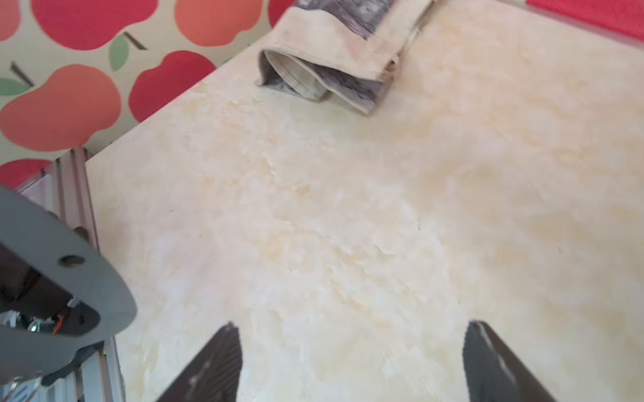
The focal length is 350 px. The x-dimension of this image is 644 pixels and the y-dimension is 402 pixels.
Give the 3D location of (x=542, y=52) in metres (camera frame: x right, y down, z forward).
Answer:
(0.308, -0.193, 0.439)

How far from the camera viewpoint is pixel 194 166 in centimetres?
56.2

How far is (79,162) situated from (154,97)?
17.4 cm

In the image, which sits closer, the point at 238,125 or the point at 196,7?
the point at 238,125

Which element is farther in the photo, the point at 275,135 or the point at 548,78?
the point at 275,135

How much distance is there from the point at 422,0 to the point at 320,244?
40.9cm

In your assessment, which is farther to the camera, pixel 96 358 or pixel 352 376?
pixel 96 358

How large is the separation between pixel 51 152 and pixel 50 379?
419mm

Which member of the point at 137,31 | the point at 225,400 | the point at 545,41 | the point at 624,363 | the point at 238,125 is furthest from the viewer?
the point at 137,31

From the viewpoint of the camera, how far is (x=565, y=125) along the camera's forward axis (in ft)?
1.244

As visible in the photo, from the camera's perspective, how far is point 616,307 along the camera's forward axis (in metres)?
0.292

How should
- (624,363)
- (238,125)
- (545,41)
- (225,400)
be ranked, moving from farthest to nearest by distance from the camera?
(238,125) > (545,41) > (624,363) > (225,400)

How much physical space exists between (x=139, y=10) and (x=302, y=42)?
347 mm

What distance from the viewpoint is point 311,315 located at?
384mm

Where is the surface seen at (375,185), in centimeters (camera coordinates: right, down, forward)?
(6.9, -2.1, 43.1)

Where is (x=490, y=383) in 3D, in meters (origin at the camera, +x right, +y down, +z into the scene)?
(0.041, 0.040, 0.087)

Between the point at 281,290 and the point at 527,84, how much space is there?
39.3 cm

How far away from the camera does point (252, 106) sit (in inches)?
23.18

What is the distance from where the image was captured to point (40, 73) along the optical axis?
601 millimetres

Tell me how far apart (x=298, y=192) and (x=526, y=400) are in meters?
0.404

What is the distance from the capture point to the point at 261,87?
0.605 metres

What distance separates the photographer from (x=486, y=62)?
0.463 meters

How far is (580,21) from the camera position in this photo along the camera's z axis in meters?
0.449
